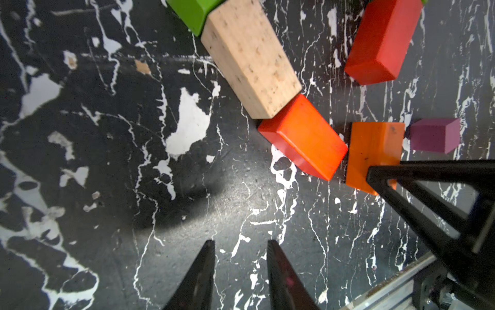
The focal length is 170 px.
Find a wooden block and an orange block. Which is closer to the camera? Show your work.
Wooden block: at (239, 40), depth ≈ 9.1 cm
Orange block: at (298, 130), depth ≈ 11.1 cm
Compare the depths: 9.1 < 11.1
Closer to the camera: wooden block
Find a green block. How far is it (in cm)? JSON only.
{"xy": [193, 11], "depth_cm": 8.9}
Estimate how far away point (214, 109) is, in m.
0.119
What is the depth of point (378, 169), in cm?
14.0
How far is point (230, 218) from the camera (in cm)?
13.4
